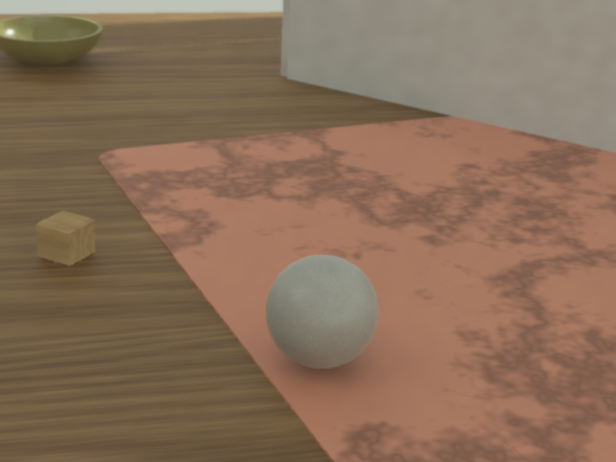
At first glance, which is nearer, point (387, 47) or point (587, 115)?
point (587, 115)

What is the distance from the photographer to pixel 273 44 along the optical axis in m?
0.89

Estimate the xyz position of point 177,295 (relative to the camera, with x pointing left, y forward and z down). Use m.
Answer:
(0.056, 0.485, 0.027)

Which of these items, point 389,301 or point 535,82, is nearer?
point 389,301

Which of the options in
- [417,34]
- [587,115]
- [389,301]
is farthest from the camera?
[417,34]

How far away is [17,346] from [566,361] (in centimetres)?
21.4

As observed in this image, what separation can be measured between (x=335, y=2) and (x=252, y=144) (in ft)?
0.48

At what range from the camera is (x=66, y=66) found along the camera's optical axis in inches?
31.72

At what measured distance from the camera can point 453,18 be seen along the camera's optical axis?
0.71 m

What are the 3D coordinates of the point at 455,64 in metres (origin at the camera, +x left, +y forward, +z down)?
(-0.094, 0.722, -0.106)

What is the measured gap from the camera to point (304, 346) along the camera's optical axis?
41.1 cm

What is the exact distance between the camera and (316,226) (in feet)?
1.83

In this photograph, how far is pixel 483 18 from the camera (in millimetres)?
702

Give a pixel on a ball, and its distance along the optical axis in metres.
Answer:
[321,311], 0.407 metres

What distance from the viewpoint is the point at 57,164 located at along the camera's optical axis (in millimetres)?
625

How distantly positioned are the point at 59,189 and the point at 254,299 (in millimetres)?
161

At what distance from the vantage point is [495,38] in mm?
702

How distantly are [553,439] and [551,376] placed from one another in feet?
0.14
